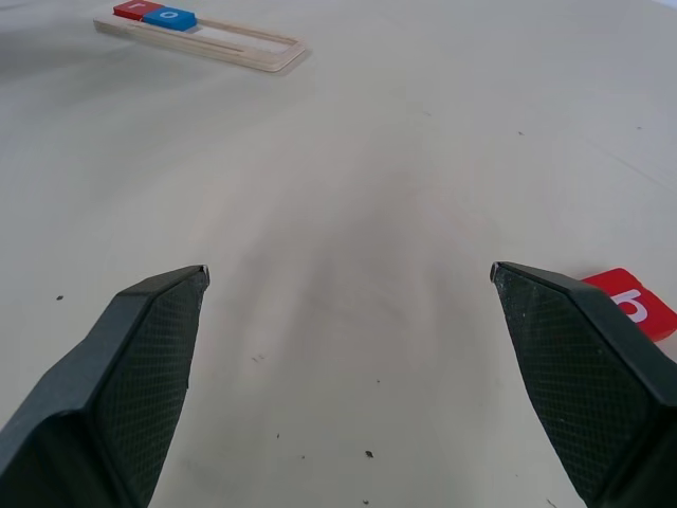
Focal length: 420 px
From this vantage point, how far off is the spot at pixel [673, 324]?
A: 9 cm B: 15 cm
B

What is the true 3D distance from the spot at pixel [379, 296] to the spot at pixel [295, 386]?
A: 2 cm B: 5 cm
B

Roughly how much farther back than the spot at pixel [126, 428] is the spot at pixel [354, 345]?
A: 6 cm B: 9 cm
B

Guess how far the spot at pixel [295, 386] is from the lens.
A: 63 cm B: 131 cm C: 30 cm D: 14 cm
D

distance from camera to the spot at pixel [288, 359]?
A: 30 cm B: 4 cm C: 15 cm D: 8 cm
C

how far apart the spot at pixel [673, 324] and the spot at pixel [433, 348]
A: 5 cm B: 9 cm
B

Estimate the true distance between the spot at pixel [354, 345] and the spot at pixel [126, 428].
A: 10 cm B: 16 cm
A

Depth estimate for the spot at pixel [433, 348], please.
A: 32 cm B: 7 cm C: 15 cm
C

